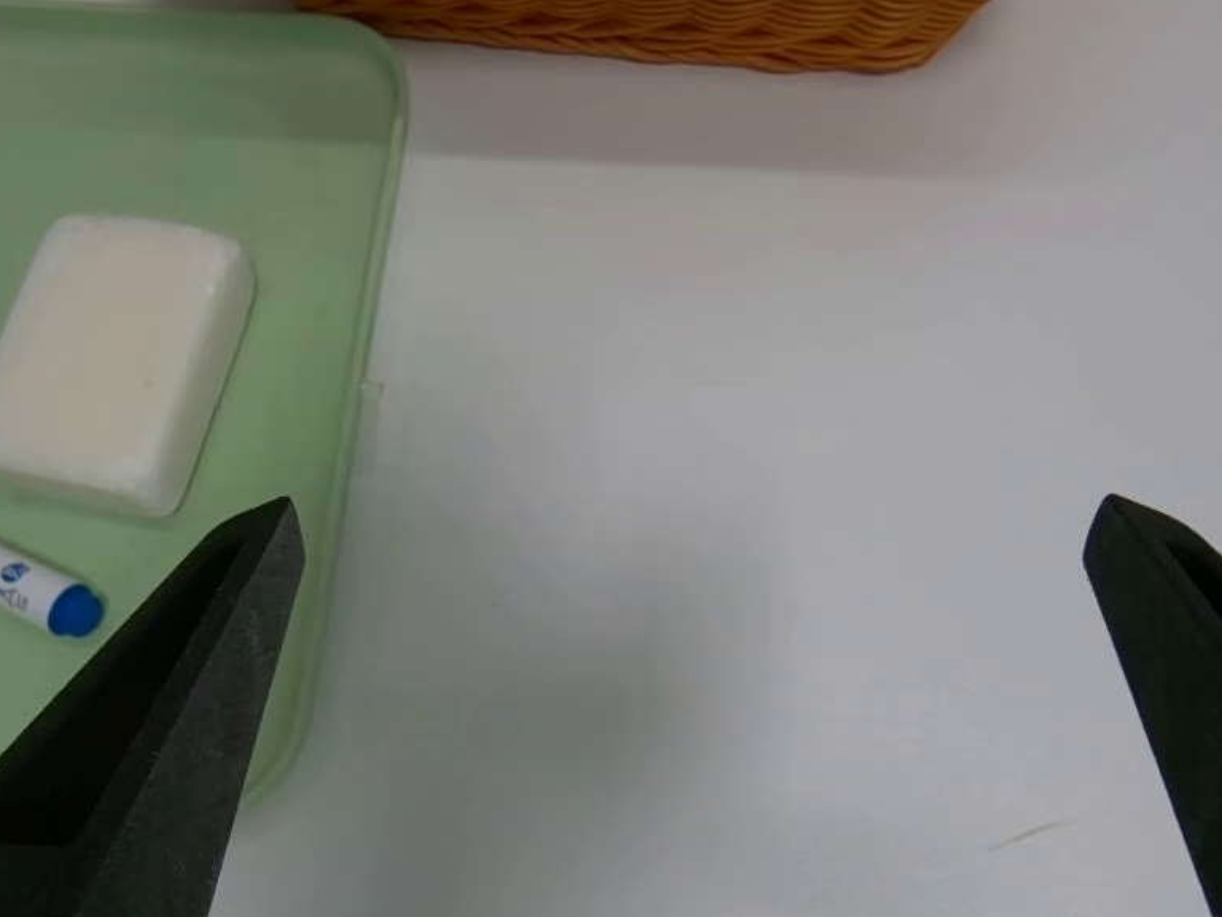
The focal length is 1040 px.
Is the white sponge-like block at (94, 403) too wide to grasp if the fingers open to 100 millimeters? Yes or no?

No.

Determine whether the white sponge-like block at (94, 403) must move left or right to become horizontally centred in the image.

right

